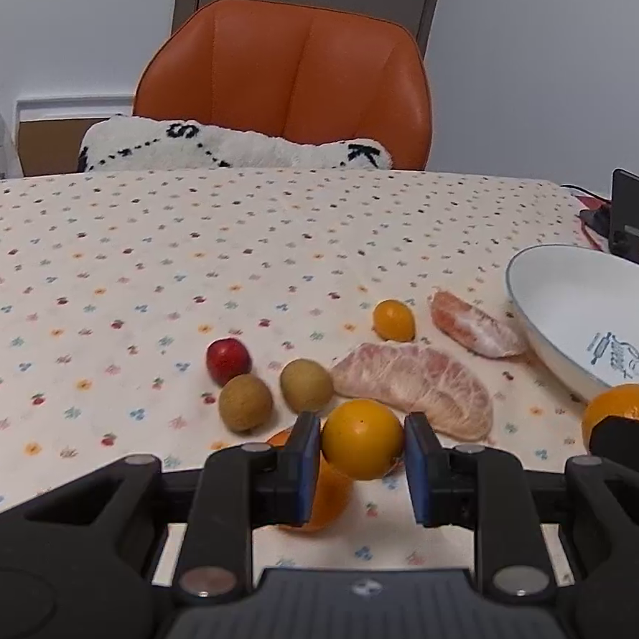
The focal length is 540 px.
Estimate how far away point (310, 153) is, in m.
0.78
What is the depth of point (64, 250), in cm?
33.9
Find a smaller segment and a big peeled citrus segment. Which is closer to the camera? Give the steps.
Smaller segment: at (474, 324), depth ≈ 33.1 cm
Big peeled citrus segment: at (417, 382), depth ≈ 27.8 cm
Depths: 27.8 < 33.1
Answer: big peeled citrus segment
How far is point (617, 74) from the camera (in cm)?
109.2
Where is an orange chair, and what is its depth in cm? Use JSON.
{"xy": [291, 84], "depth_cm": 83.5}
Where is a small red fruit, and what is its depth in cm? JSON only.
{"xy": [227, 358], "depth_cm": 25.7}
